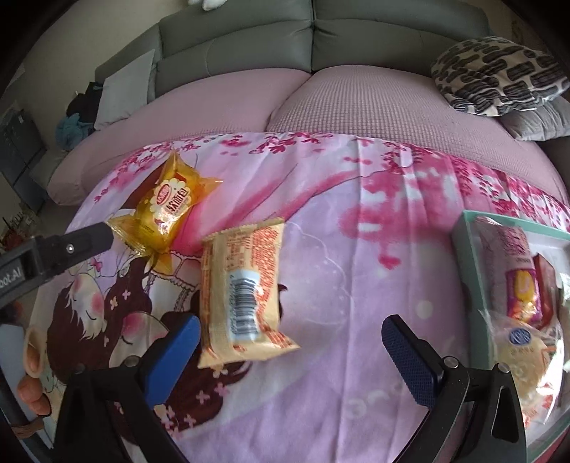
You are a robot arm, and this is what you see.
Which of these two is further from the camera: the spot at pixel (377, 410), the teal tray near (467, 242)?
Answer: the teal tray near (467, 242)
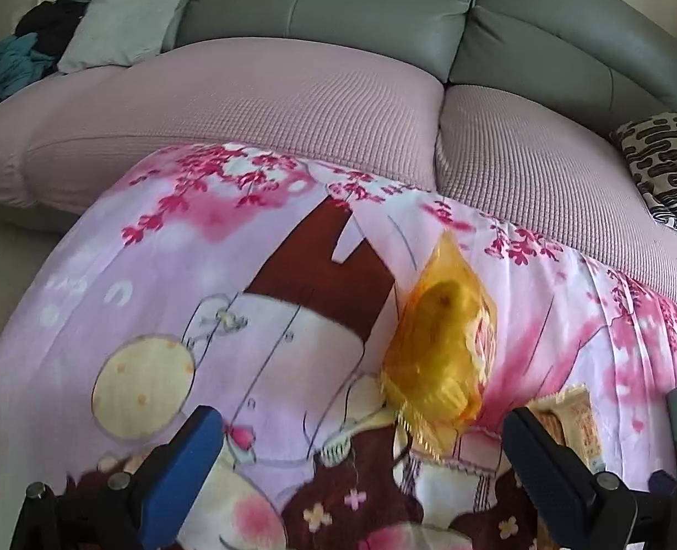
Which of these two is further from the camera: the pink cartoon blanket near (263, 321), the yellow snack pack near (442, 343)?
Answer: the pink cartoon blanket
